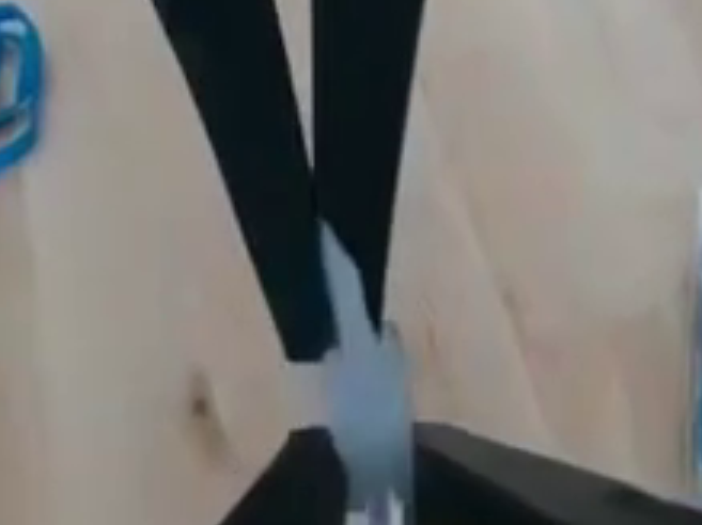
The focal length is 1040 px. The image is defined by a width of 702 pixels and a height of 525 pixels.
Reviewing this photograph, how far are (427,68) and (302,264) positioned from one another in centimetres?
25.5

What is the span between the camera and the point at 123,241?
32.0 cm

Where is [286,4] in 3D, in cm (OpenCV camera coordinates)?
(-2.3, -8.9, 36.1)

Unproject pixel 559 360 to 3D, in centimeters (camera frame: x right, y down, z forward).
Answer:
(6.0, 2.9, 30.8)

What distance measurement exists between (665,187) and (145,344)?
0.551ft

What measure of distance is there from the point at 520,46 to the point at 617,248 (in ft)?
0.26

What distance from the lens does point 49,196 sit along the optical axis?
32.5 cm

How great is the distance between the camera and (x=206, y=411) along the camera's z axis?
298mm

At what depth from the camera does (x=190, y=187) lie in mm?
328

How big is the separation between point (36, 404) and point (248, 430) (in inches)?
2.47

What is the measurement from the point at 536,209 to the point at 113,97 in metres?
0.14

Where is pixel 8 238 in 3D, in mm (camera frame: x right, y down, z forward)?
(-108, -8, 319)

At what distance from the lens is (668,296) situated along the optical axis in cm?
31.7

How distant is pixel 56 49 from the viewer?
1.147 feet

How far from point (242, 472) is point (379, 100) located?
0.20 metres

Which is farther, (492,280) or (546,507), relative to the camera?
(492,280)

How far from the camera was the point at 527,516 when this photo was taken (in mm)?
78

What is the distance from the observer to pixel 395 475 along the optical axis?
103 mm

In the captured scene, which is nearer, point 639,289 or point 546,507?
point 546,507

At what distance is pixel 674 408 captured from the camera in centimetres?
30.3
